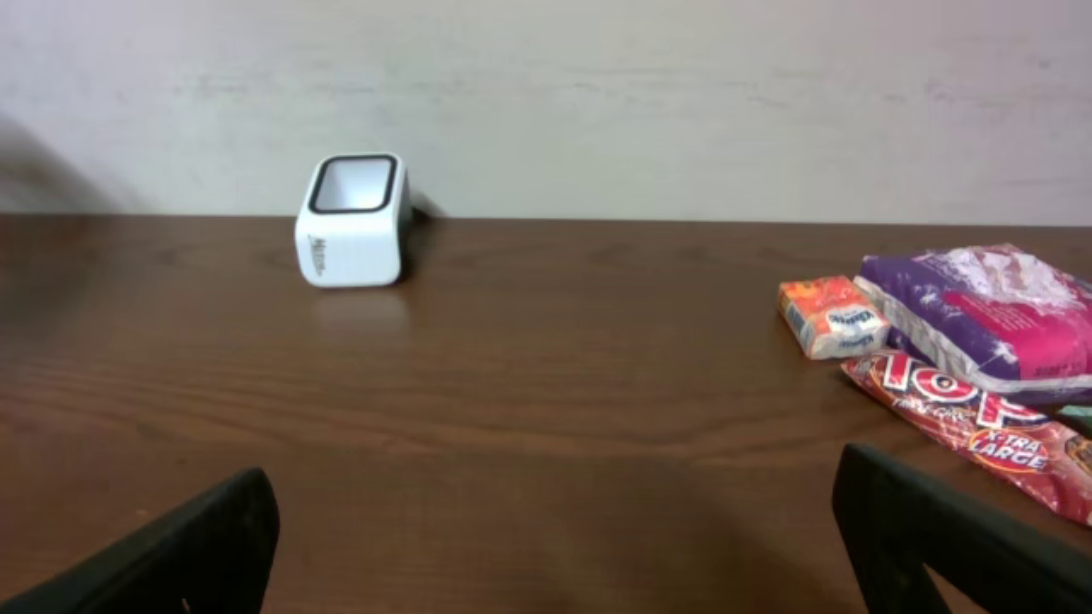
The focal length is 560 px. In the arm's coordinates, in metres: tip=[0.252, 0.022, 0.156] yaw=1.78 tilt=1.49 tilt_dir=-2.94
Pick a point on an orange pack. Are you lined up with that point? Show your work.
Orange pack: at (840, 326)
Where the gripper would land, going straight down: below the picture
Error right in the picture: about 0.203 m
Error up in the picture: about 0.257 m
Picture right, in the arm's axes = (cos(yaw), sin(yaw)) = (cos(1.78), sin(1.78)) = (-0.208, 0.978)
Picture up, in the arm's axes = (-sin(yaw), cos(yaw)) = (-0.978, -0.208)
Move = error right * picture right + error up * picture up = 0.203 * (-0.208, 0.978) + 0.257 * (-0.978, -0.208) = (-0.294, 0.145) m
Goal = tip + move = (0.252, 0.022) + (-0.294, 0.145) = (-0.042, 0.167) m
Length of the move = sqrt((-0.294)^2 + 0.145^2) = 0.328 m
Lined up (within 0.02 m)? 0.328 >= 0.02, so no
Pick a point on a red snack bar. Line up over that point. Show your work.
Red snack bar: at (1029, 449)
Where the gripper would land, going straight down: below the picture
Error right in the picture: about 0.260 m
Error up in the picture: about 0.153 m
Picture right, in the arm's axes = (cos(yaw), sin(yaw)) = (cos(1.78), sin(1.78)) = (-0.208, 0.978)
Picture up, in the arm's axes = (-sin(yaw), cos(yaw)) = (-0.978, -0.208)
Move = error right * picture right + error up * picture up = 0.260 * (-0.208, 0.978) + 0.153 * (-0.978, -0.208) = (-0.204, 0.222) m
Goal = tip + move = (0.252, 0.022) + (-0.204, 0.222) = (0.048, 0.244) m
Length of the move = sqrt((-0.204)^2 + 0.222^2) = 0.301 m
Lined up to begin with (within 0.02 m)? 0.301 >= 0.02, so no
